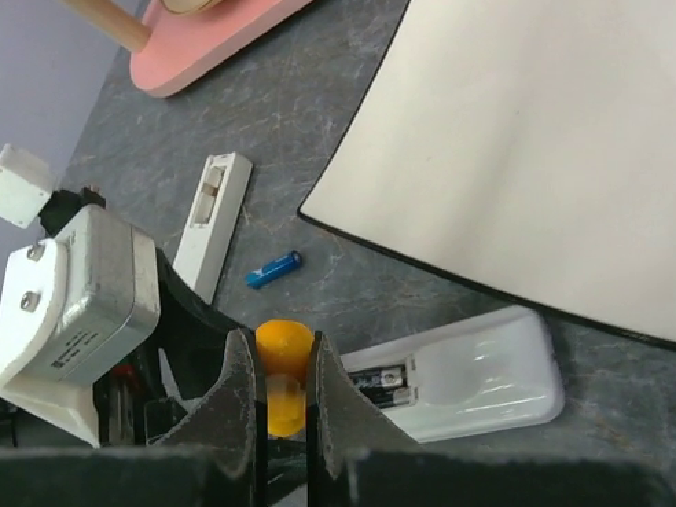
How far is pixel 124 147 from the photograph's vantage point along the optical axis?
0.567 metres

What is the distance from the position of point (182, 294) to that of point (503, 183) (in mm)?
158

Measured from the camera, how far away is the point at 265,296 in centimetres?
34.9

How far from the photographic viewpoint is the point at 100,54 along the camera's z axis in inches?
27.90

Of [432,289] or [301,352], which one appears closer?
[301,352]

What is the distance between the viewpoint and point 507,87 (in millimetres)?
281

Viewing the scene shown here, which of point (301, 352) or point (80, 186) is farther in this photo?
point (80, 186)

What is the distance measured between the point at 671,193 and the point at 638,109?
0.142ft

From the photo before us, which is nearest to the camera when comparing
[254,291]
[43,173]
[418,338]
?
[43,173]

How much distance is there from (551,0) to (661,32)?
6.0 centimetres

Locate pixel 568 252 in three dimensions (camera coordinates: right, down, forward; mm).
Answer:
(95, 0, 230)

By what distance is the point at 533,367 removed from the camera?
0.724 ft

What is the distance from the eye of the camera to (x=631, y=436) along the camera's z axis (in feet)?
0.664

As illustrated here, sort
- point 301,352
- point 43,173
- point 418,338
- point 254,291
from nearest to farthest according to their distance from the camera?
1. point 301,352
2. point 43,173
3. point 418,338
4. point 254,291

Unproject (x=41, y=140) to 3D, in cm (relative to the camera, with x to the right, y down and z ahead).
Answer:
(-38.9, -14.8, 68.3)

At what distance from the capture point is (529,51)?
28.0 centimetres

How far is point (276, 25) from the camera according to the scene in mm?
457

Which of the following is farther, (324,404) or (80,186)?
(80,186)

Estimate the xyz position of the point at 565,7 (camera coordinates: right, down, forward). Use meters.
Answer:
(0.111, -0.120, 0.277)

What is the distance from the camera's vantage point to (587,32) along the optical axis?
0.265m

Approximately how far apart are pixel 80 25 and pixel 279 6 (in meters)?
0.420

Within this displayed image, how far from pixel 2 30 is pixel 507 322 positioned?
69.4cm

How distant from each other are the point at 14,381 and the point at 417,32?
285 mm
